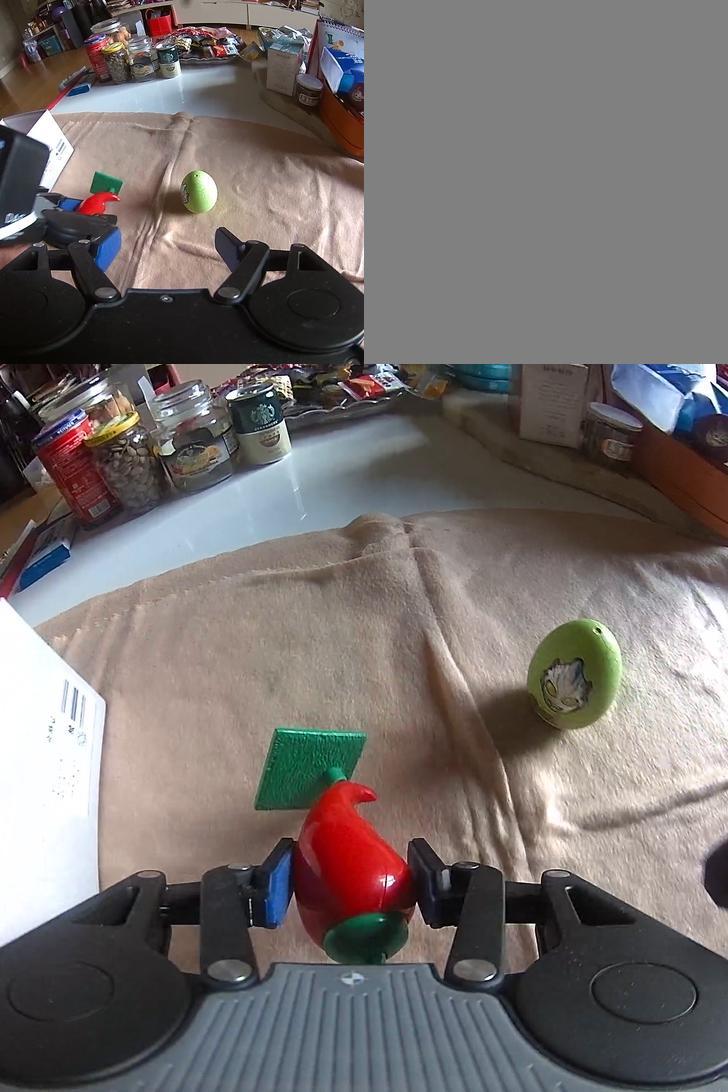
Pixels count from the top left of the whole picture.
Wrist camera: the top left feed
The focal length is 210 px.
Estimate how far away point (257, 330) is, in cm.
4.1
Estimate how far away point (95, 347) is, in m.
0.036
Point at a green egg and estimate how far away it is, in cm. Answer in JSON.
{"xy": [199, 192], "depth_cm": 24.3}
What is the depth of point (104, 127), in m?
0.436
